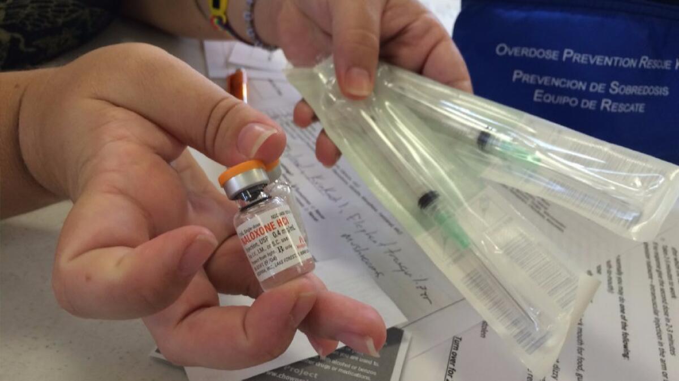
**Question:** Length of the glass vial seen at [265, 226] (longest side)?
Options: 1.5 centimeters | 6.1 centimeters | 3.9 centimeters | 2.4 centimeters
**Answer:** 3.9 centimeters

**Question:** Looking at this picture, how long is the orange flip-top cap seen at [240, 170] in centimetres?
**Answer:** 1.4 centimeters

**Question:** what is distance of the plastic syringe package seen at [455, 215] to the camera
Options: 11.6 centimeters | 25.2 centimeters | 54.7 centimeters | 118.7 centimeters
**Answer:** 25.2 centimeters

